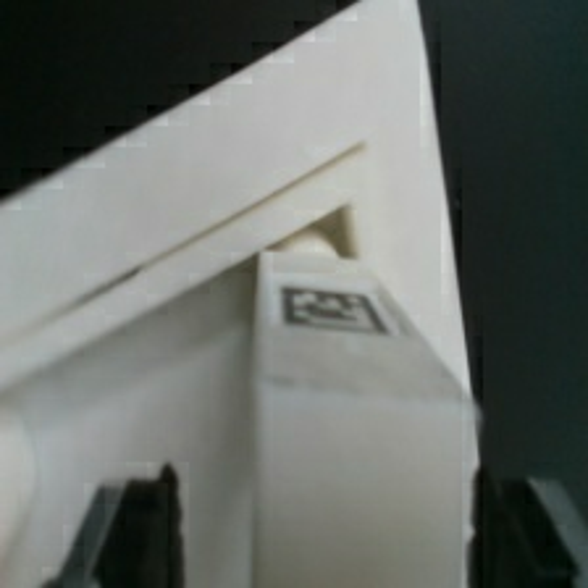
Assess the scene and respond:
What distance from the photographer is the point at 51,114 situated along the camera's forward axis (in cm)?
13.6

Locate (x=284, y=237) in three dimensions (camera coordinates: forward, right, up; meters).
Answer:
(0.122, -0.004, 0.009)

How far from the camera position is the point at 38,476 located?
0.489ft

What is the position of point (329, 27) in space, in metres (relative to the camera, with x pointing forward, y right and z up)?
(0.114, 0.009, 0.041)

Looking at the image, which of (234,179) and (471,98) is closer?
(234,179)

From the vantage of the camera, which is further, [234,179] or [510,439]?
[510,439]

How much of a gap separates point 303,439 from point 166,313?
0.331 feet

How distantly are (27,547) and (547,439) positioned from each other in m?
0.202

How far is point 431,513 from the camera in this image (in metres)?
0.060

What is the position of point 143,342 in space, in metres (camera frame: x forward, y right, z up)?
(0.146, -0.055, -0.011)

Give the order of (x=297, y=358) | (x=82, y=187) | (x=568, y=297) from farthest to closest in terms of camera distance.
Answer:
(x=568, y=297) → (x=82, y=187) → (x=297, y=358)

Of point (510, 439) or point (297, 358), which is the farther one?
point (510, 439)

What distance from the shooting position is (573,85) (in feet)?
0.501

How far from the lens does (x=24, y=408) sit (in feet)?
0.477

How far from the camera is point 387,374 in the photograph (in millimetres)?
64

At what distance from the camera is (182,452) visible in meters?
0.152

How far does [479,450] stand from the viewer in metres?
0.167

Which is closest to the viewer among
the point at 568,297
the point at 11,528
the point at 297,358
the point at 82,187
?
the point at 297,358

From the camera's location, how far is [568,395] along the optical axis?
0.168 meters

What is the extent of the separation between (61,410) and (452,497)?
5.38 inches

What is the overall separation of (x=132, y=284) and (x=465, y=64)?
119 millimetres

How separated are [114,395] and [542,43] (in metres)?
0.169

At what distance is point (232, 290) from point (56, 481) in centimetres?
7.5
